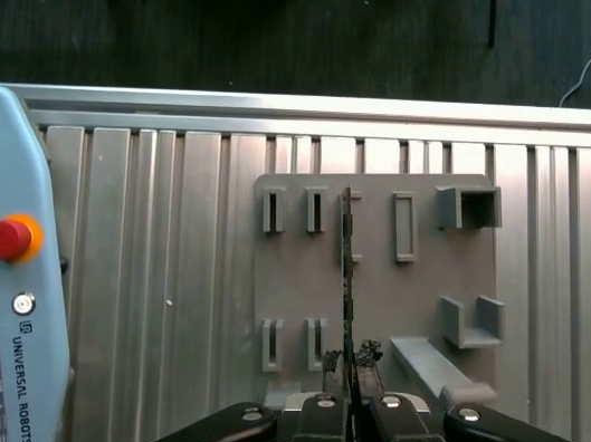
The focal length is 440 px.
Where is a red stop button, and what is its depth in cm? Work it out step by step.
Location: (7, 237)
Edge pixels: (7, 220), (7, 260)
Size in the image = 260 − 220 = 40 px
True size ≈ 2.9 cm
Distance from the camera = focal length × true size / size in the image = 440 × 2.9 / 40 = 31.9 cm
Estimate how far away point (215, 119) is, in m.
0.39
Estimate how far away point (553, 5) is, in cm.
128.6
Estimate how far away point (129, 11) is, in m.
1.21
